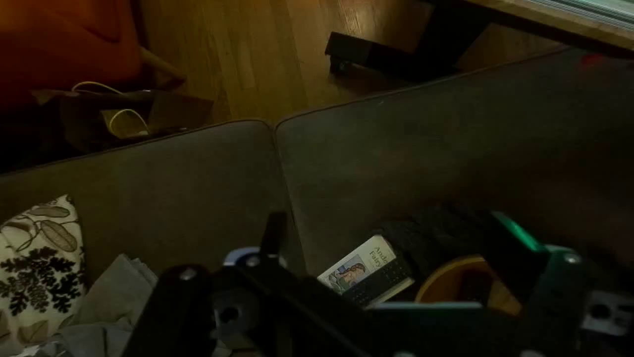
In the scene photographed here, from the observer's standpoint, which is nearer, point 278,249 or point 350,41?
point 278,249

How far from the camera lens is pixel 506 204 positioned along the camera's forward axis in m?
0.781

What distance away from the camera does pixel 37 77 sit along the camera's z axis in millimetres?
932

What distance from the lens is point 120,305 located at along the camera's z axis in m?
0.887

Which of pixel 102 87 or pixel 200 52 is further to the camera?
pixel 200 52

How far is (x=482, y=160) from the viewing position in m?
0.789

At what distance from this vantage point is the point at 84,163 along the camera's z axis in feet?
3.129

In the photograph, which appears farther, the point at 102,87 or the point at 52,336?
the point at 102,87

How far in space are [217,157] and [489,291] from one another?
2.234ft

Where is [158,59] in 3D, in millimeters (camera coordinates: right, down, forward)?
(-548, -414, 1243)

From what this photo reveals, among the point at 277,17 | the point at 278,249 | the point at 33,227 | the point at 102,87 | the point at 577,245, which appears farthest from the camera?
the point at 277,17

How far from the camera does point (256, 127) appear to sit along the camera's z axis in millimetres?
888

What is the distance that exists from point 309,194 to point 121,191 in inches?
19.52

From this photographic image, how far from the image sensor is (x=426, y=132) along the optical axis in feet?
2.652

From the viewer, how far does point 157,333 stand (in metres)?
0.085

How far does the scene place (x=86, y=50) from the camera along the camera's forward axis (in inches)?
36.97

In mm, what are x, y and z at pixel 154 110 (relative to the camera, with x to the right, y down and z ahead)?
(-456, -193, 1006)

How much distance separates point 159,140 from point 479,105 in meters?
0.771

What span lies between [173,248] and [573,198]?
0.928 meters

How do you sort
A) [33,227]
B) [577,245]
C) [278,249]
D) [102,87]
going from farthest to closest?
1. [102,87]
2. [33,227]
3. [577,245]
4. [278,249]

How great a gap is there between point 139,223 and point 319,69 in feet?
2.539

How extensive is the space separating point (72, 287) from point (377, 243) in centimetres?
75.2

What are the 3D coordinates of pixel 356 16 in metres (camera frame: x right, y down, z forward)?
(0.131, -0.576, 1.272)
